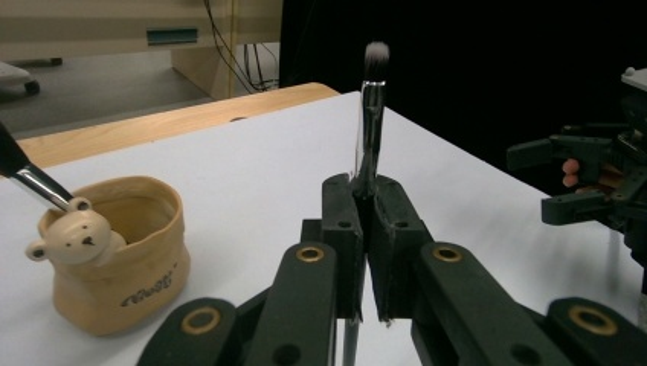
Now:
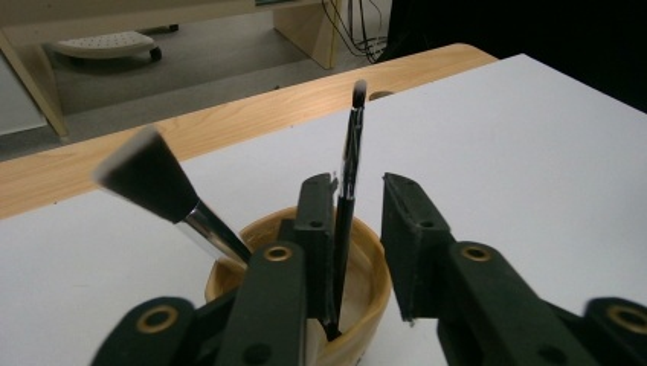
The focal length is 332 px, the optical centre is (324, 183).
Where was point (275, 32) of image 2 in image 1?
[173, 71]
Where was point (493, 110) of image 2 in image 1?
[325, 130]
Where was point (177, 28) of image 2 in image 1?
[61, 62]
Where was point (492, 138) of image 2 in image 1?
[319, 149]
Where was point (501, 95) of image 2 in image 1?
[334, 120]
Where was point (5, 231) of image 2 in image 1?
out of view
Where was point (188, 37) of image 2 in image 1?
[74, 72]
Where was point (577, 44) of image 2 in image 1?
[420, 88]
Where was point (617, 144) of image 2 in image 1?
[408, 152]
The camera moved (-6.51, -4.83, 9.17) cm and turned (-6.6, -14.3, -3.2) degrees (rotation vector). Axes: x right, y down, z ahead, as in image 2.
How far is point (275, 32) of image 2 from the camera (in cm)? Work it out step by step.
Same point in image 1: (173, 71)
Lens distortion: small
Corrected for the turn = (173, 71) rotated by (6.6, 14.3, 3.2) degrees = (267, 31)
Shift in x = 267 - 275 = -8 px, too small to triangulate
Depth by eye: about 192.4 cm
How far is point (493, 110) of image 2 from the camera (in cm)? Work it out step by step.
Same point in image 1: (325, 130)
Lens distortion: small
Corrected for the turn = (325, 130) rotated by (6.6, 14.3, 3.2) degrees = (415, 90)
Shift in x = 415 - 493 = -78 px
Pixels from centre = 415 - 324 = 91 px
Depth = (focal length * move right - pixels from centre * move ahead) / shift = (332 * (-6.51) - 91 * 9.17) / (-78) = (-2161.32 - 834.47) / (-78) = -2995.79 / (-78) = 38.4 cm
